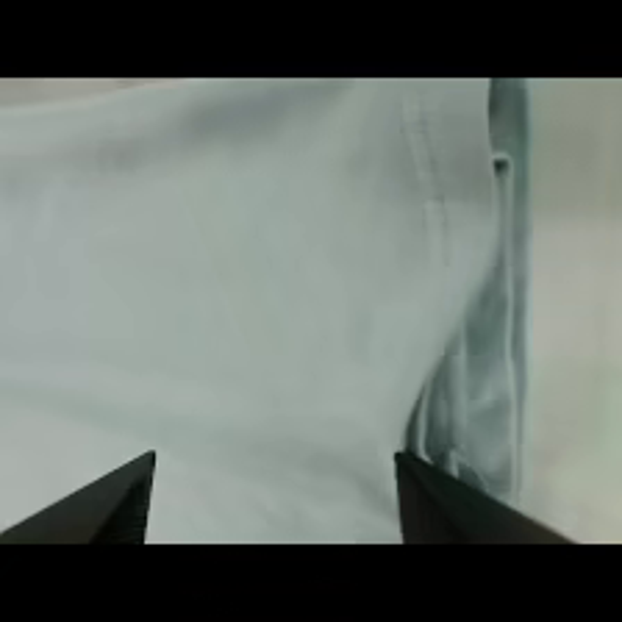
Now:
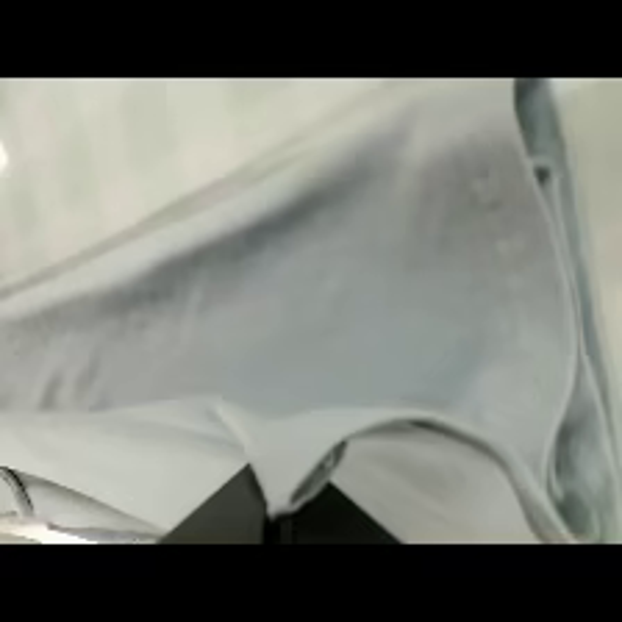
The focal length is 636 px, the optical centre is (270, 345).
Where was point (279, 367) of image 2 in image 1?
[153, 298]
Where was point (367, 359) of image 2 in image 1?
[255, 304]
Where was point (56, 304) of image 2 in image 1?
out of view
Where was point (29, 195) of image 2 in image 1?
out of view
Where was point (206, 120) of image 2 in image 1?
out of view
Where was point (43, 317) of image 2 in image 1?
out of view
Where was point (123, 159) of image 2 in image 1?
out of view
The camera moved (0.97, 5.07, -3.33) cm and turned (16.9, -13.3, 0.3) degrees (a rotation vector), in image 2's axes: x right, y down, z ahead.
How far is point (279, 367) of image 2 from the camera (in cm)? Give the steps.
In image 1: (153, 298)
Lens distortion: small
Corrected for the turn = (153, 298) rotated by (-16.9, 13.3, -0.3) degrees = (302, 488)
Parallax in y = 488 - 367 = 121 px
Pixels from centre = 488 - 345 = 143 px
Depth = (focal length * move down - pixels from centre * move ahead) / parallax = (636 * 5.07 - 143 * (-3.33)) / 121 = (3224.52 - (-476.19)) / 121 = 3700.71 / 121 = 30.6 cm
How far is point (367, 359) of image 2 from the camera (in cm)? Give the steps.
In image 1: (255, 304)
Lens distortion: small
Corrected for the turn = (255, 304) rotated by (-16.9, 13.3, -0.3) degrees = (408, 496)
Parallax in y = 496 - 359 = 137 px
Pixels from centre = 496 - 345 = 151 px
Depth = (focal length * move down - pixels from centre * move ahead) / parallax = (636 * 5.07 - 151 * (-3.33)) / 137 = (3224.52 - (-502.83)) / 137 = 3727.35 / 137 = 27.2 cm
